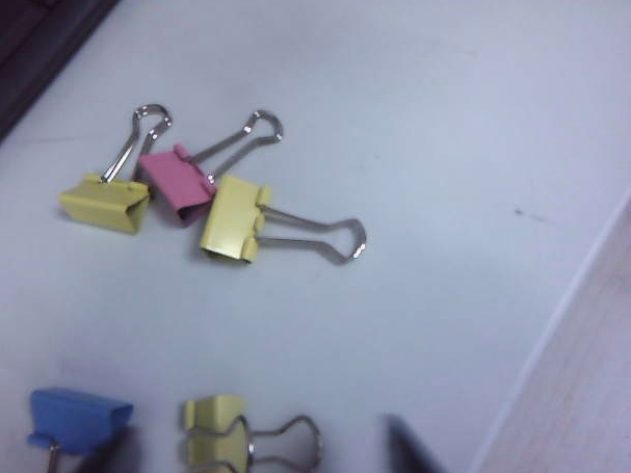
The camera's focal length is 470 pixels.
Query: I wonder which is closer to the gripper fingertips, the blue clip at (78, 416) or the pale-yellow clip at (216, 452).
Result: the pale-yellow clip
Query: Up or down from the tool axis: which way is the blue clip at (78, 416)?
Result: down
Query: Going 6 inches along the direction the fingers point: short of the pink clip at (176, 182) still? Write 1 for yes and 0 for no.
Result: 0
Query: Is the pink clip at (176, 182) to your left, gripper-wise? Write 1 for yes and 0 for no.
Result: 1
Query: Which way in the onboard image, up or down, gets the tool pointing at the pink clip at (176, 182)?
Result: up
